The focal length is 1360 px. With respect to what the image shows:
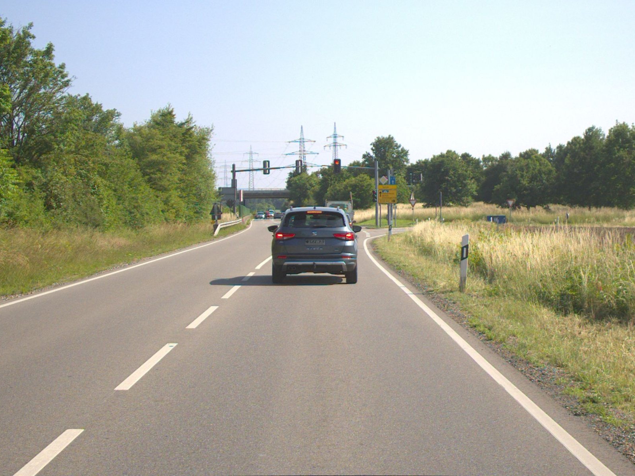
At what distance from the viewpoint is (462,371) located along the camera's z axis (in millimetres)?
12868

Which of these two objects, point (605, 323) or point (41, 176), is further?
point (41, 176)

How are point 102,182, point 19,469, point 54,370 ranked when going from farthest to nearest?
point 102,182, point 54,370, point 19,469

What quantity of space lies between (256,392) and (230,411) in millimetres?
1072

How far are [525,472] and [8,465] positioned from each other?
120 inches

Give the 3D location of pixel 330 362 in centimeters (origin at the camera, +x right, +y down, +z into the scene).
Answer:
(13, 124, 1355)

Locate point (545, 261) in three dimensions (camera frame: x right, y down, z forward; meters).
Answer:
(4.43, 0.45, 26.34)

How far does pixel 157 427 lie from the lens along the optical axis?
9561mm

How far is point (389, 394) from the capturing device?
11.4 m

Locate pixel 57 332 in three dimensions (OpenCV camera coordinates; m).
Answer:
(-3.17, 1.14, 16.64)

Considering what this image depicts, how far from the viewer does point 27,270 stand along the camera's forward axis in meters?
27.0

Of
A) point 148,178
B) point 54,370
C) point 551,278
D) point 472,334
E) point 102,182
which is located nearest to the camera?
point 54,370

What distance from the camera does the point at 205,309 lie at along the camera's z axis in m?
20.5

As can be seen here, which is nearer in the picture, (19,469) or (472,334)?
(19,469)

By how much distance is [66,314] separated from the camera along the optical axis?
63.3ft

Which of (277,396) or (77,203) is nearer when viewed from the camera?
(277,396)

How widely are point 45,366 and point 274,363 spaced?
223 cm

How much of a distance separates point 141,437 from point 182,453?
30.4 inches

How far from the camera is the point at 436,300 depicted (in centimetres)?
2292

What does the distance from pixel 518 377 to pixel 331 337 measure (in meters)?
4.02

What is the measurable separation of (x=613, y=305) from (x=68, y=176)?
30370mm

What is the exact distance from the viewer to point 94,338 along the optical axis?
16.1 meters

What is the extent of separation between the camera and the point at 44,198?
4462cm
